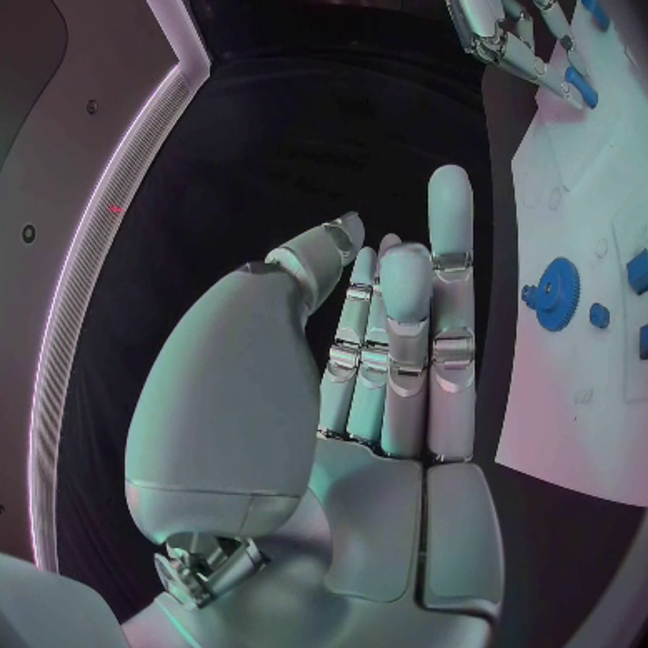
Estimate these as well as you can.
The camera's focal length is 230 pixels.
Report the point-to-point distance between pixel <112, 433> and pixel <110, 307>. Give it in cm. Use a full sentence. Answer: The estimated distance from pixel <110, 307> to pixel <112, 433> is 58.5 cm.
Tell me the distance from the viewpoint to pixel <210, 124>. Give it in cm. Use a full sentence. Answer: From where the picture was taken, pixel <210, 124> is about 106.8 cm away.
From the camera's point of view, is pixel <380, 99> more than 40 cm away? (yes/no) Answer: Yes
Which is farther from the spot the photo was taken from, pixel <182, 165> or pixel <112, 433>? Use a full sentence. Answer: Ranking pixel <182, 165> and pixel <112, 433> by depth, the farther comes out as pixel <182, 165>.
Tell me the distance between the camera and pixel <110, 307>. Give it in cm. Use a full sentence. Answer: The camera is separated from pixel <110, 307> by 93.1 cm.
